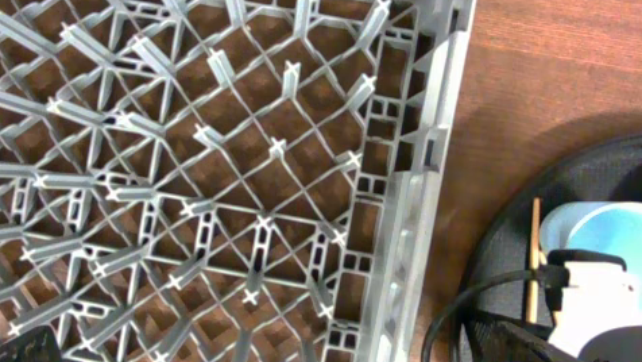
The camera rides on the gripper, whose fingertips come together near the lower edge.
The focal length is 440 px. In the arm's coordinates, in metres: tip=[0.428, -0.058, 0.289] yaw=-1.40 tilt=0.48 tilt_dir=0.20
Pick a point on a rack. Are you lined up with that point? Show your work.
Rack: at (181, 153)
Spot straight below the gripper: (279, 239)
Offset right in the image ≈ -0.090 m
Offset up in the image ≈ 0.075 m
Image right, in the arm's axes = (cos(yaw), sin(yaw)) = (cos(-1.40), sin(-1.40)) = (0.170, -0.985)
Image up, in the arm's axes = (-sin(yaw), cos(yaw)) = (0.985, 0.170)
Move = offset right × image right + offset up × image up = -0.090 × (0.170, -0.985) + 0.075 × (0.985, 0.170) = (0.059, 0.101) m
Target = tip + move = (0.428, -0.058) + (0.059, 0.101) = (0.487, 0.043) m
Distance to move = √(0.059² + 0.101²) = 0.117 m
Lined up (within 0.02 m)? 0.117 ≥ 0.02, so no
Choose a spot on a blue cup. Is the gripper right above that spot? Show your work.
Blue cup: at (625, 242)
Spot straight below the gripper: (279, 239)
Offset right in the image ≈ 0.259 m
Offset up in the image ≈ 0.006 m
Image right, in the arm's axes = (cos(yaw), sin(yaw)) = (cos(-1.40), sin(-1.40)) = (0.170, -0.985)
Image up, in the arm's axes = (-sin(yaw), cos(yaw)) = (0.985, 0.170)
Move = offset right × image right + offset up × image up = 0.259 × (0.170, -0.985) + 0.006 × (0.985, 0.170) = (0.050, -0.254) m
Target = tip + move = (0.428, -0.058) + (0.050, -0.254) = (0.478, -0.312) m
Distance to move = √(0.050² + (-0.254)²) = 0.259 m
Lined up (within 0.02 m)? 0.259 ≥ 0.02, so no
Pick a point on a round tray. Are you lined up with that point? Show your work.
Round tray: at (519, 220)
Spot straight below the gripper: (279, 239)
Offset right in the image ≈ 0.211 m
Offset up in the image ≈ 0.019 m
Image right, in the arm's axes = (cos(yaw), sin(yaw)) = (cos(-1.40), sin(-1.40)) = (0.170, -0.985)
Image up, in the arm's axes = (-sin(yaw), cos(yaw)) = (0.985, 0.170)
Move = offset right × image right + offset up × image up = 0.211 × (0.170, -0.985) + 0.019 × (0.985, 0.170) = (0.055, -0.205) m
Target = tip + move = (0.428, -0.058) + (0.055, -0.205) = (0.483, -0.263) m
Distance to move = √(0.055² + (-0.205)²) = 0.212 m
Lined up (within 0.02 m)? 0.212 ≥ 0.02, so no
